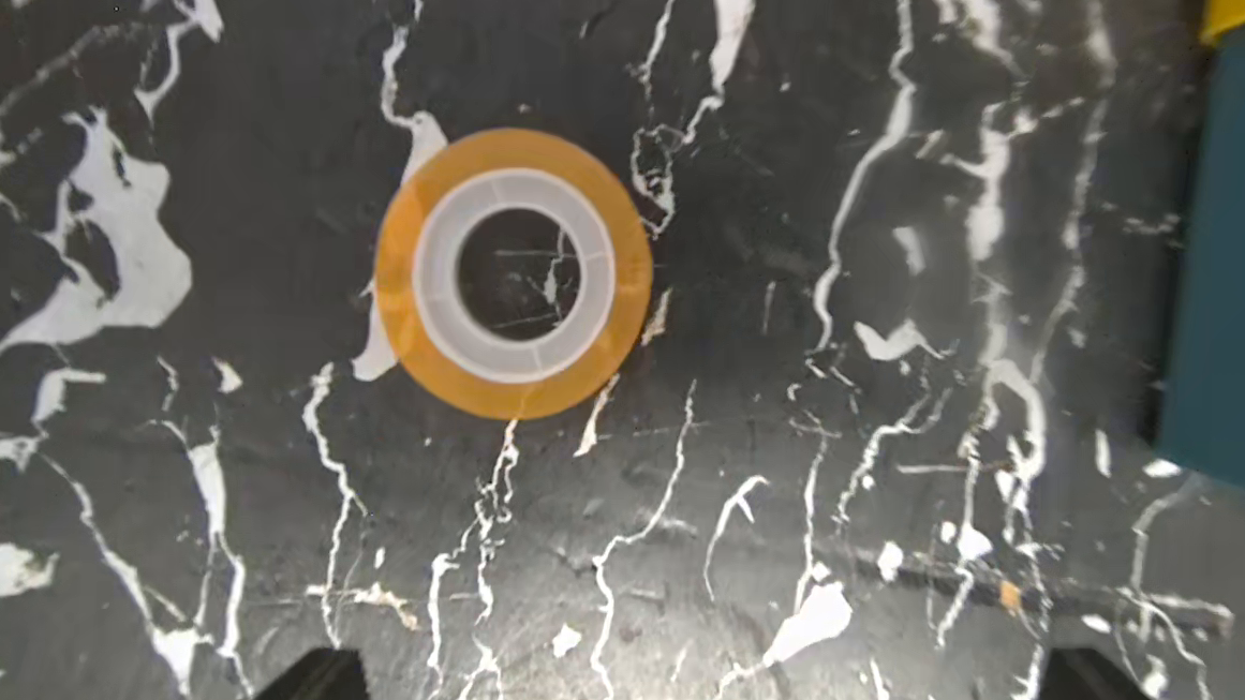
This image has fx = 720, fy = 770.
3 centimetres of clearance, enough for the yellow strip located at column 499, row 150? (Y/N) N
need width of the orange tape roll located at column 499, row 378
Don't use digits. six centimetres
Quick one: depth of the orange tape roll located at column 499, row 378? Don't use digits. fifteen centimetres
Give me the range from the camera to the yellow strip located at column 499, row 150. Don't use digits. fifteen centimetres
